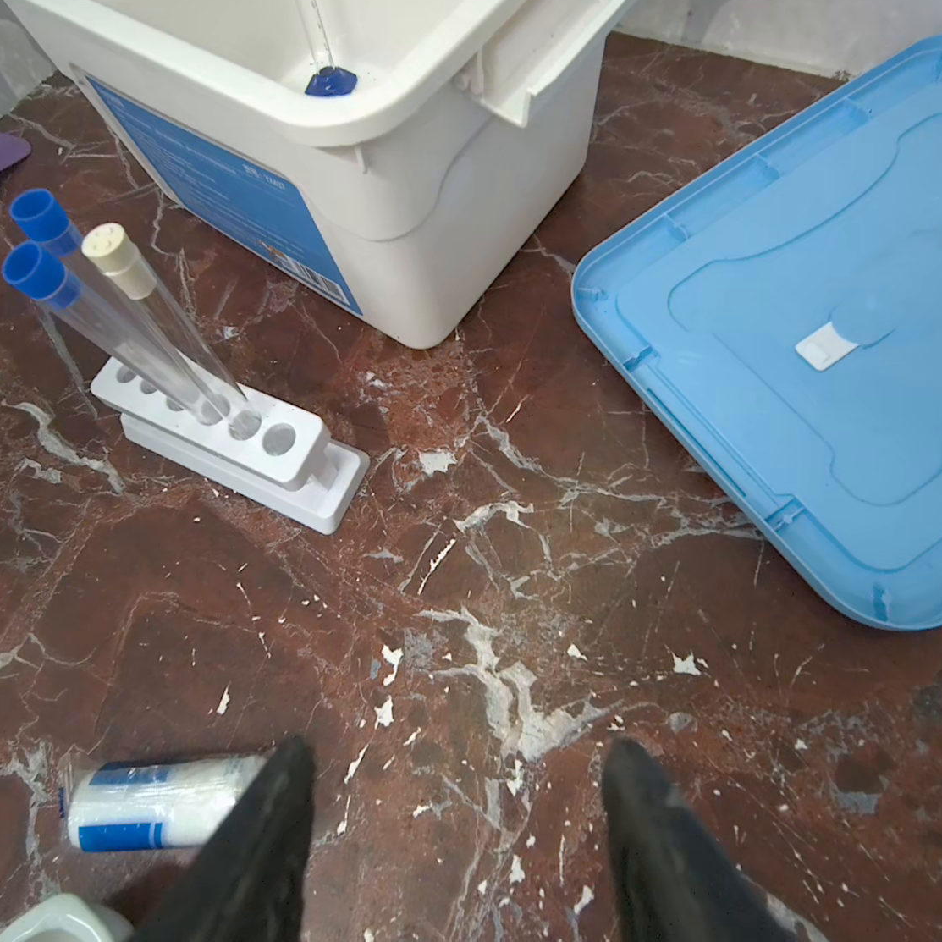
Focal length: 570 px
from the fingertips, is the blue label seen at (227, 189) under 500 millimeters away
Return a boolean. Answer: True
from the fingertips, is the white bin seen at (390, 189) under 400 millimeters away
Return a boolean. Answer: True
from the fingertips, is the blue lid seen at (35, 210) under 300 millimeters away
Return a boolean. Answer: True
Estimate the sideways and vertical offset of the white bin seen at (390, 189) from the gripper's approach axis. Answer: 22 millimeters to the left / 67 millimeters up
